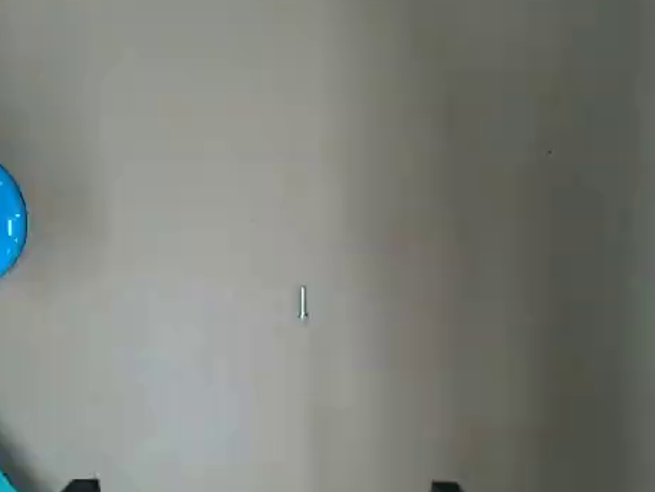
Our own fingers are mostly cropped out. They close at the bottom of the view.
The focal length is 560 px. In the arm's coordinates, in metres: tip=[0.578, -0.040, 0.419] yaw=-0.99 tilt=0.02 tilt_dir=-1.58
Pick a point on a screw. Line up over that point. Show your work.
Screw: at (303, 304)
Where the gripper would land: (292, 302)
Gap right in the picture ~ 0.012 m
Gap up in the picture ~ -0.002 m
Picture right, in the arm's axes = (cos(yaw), sin(yaw)) = (cos(-0.99), sin(-0.99)) = (0.549, -0.836)
Picture up, in the arm's axes = (-sin(yaw), cos(yaw)) = (0.836, 0.549)
Move = gap right * picture right + gap up * picture up = 0.012 * (0.549, -0.836) + (-0.002) * (0.836, 0.549) = (0.005, -0.011) m
New position = tip + move = (0.578, -0.040) + (0.005, -0.011) = (0.583, -0.051) m
Distance to move = sqrt(0.005**2 + (-0.011)**2) = 0.012 m
Lined up already (within 0.02 m)? 0.012 < 0.02, so yes
